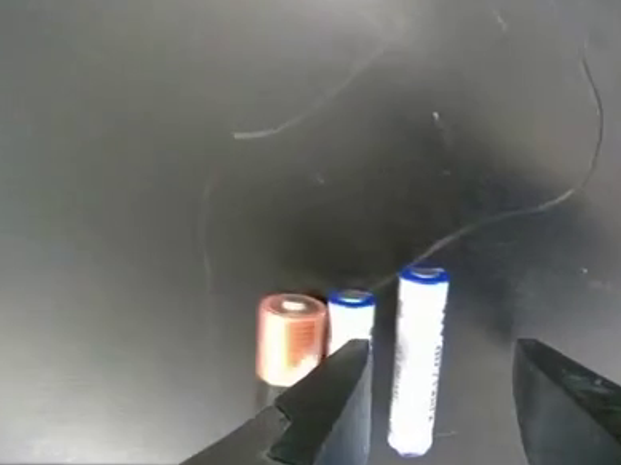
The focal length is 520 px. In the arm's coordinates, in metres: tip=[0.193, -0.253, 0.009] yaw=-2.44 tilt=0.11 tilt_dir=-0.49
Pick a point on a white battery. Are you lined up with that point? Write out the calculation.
White battery: pixel (415, 363)
Where the gripper would land: (438, 356)
Error right in the image ≈ -0.004 m
Error up in the image ≈ -0.002 m
Image right, in the arm's axes = (cos(yaw), sin(yaw)) = (cos(-2.44), sin(-2.44)) = (-0.764, -0.645)
Image up, in the arm's axes = (-sin(yaw), cos(yaw)) = (0.645, -0.764)
Move = error right * image right + error up * image up = -0.004 * (-0.764, -0.645) + (-0.002) * (0.645, -0.764) = (0.002, 0.004) m
New position = tip + move = (0.193, -0.253) + (0.002, 0.004) = (0.195, -0.249) m
Distance to move = sqrt(0.002^2 + 0.004^2) = 0.004 m
Lined up (within 0.02 m)? 0.004 < 0.02, so yes
